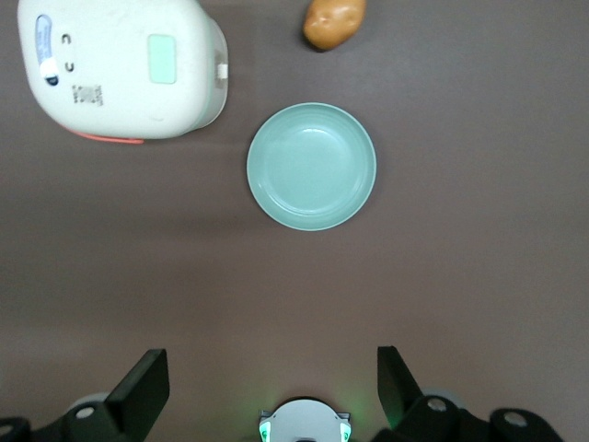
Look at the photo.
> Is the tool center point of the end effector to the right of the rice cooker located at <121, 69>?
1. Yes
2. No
1. Yes
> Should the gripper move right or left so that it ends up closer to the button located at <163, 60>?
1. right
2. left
2. left
